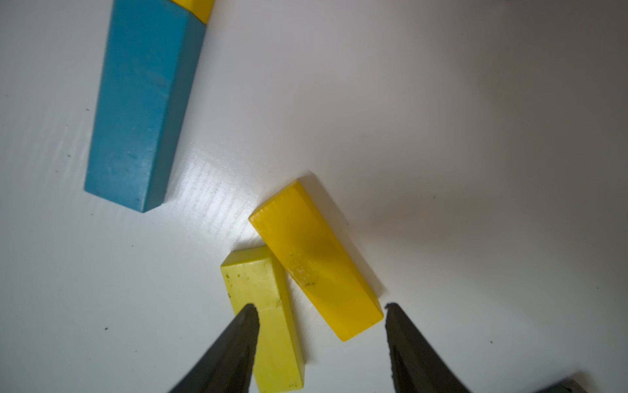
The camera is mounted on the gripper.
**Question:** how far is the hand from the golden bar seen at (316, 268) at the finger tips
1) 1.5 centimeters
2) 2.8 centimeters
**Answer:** 2

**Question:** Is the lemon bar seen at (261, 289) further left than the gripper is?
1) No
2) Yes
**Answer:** 2

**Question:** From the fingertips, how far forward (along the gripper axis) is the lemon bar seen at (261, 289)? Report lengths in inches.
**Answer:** 0.9 inches

